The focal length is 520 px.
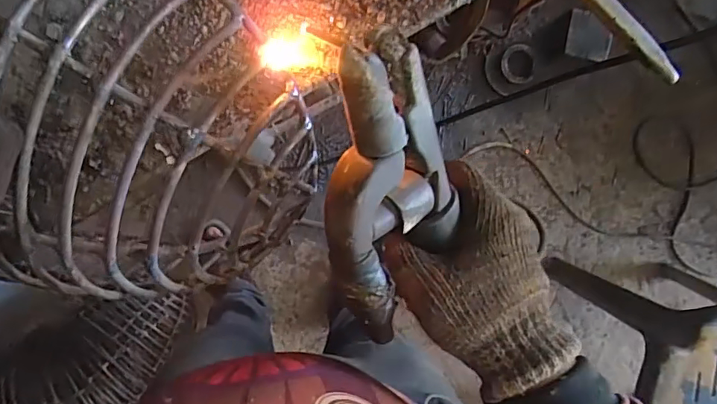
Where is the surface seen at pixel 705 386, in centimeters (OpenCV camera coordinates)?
(54.5, 29.0, 81.7)

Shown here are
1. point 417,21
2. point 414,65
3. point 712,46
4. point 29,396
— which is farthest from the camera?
point 712,46

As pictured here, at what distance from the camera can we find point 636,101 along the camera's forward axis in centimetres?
119.8

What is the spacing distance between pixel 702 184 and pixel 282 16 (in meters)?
1.255

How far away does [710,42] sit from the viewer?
1.175 m

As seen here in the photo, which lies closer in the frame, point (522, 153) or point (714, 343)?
point (714, 343)

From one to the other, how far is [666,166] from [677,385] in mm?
591

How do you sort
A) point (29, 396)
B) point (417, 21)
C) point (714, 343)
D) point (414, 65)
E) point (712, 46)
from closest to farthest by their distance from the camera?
point (414, 65) → point (417, 21) → point (714, 343) → point (29, 396) → point (712, 46)

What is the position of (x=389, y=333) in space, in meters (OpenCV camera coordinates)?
(0.019, 0.079, 0.313)

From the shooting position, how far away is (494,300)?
0.942ft

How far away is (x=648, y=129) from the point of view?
1209 mm

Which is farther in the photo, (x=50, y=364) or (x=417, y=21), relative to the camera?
(x=50, y=364)

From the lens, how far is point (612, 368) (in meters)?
1.248

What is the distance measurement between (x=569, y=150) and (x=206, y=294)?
0.910 meters

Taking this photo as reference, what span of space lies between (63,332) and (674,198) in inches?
55.27

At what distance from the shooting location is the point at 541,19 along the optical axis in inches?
45.73

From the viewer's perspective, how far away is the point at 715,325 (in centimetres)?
82.2

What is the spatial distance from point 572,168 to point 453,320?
1.042m

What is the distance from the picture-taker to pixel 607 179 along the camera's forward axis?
3.998 ft

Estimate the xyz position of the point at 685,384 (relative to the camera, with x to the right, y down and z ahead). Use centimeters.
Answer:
(51.1, 28.5, 81.2)

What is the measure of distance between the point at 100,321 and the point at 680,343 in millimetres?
1030

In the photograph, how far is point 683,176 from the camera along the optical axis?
47.92 inches

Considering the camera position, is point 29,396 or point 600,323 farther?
point 600,323
